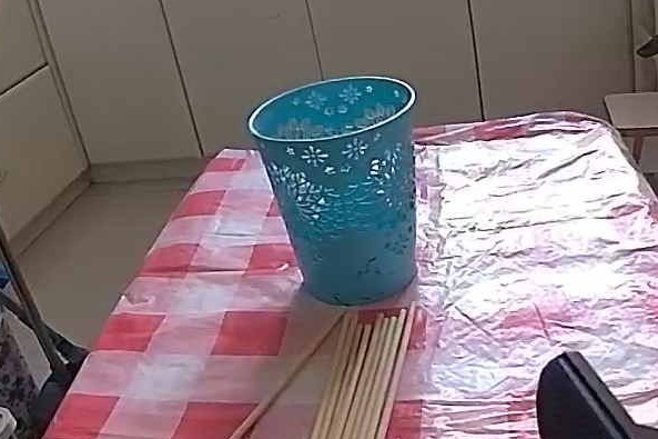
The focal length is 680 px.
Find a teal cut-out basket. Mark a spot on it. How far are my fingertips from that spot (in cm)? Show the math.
Where the fingertips would meet: pixel (261, 362), depth ≈ 12.9 cm
Teal cut-out basket: pixel (334, 145), depth ≈ 49.0 cm
Ahead = object depth - fingertip depth = 49.0 - 12.9 = 36.1 cm
Right of the fingertips ≈ 5.5 cm
Down from the fingertips ≈ -5.7 cm
Total distance = sqrt(ahead^2 + right^2 + down^2) = sqrt(36.1^2 + 5.5^2 + (-5.7)^2) = 37.0 cm
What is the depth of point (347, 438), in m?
0.42
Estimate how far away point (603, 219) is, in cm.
57.0
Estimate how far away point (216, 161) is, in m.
0.89
